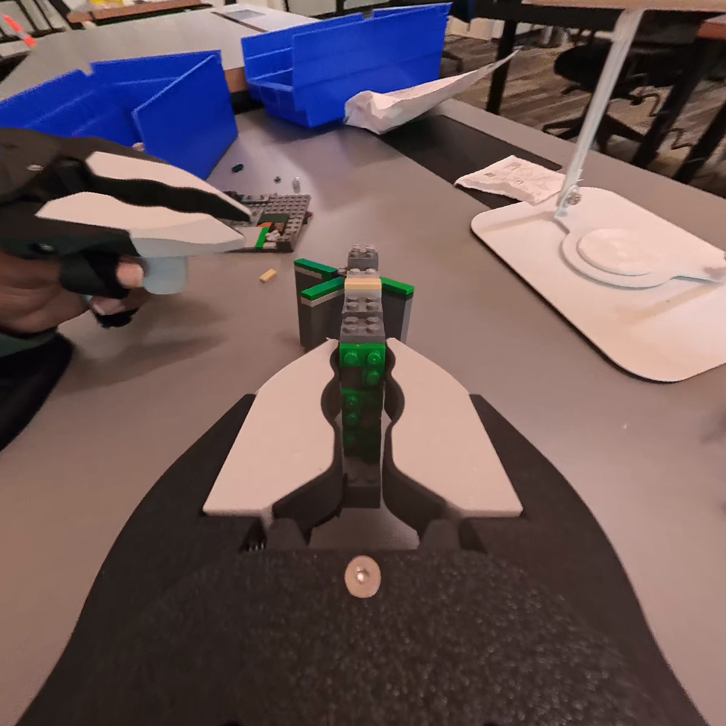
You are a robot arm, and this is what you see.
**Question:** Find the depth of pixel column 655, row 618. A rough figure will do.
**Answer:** Around 5 inches

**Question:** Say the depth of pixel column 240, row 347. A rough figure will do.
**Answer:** Around 10 inches

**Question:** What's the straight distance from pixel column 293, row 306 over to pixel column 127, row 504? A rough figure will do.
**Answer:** Around 7 inches

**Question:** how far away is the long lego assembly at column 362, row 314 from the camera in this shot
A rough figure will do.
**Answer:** Around 5 inches

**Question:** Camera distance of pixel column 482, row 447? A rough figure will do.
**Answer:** Around 3 inches

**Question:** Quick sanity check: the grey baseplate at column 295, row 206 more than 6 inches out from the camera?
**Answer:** Yes

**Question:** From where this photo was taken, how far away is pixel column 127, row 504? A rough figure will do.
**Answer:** Around 7 inches

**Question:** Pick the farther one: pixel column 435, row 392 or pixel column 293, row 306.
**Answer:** Pixel column 293, row 306

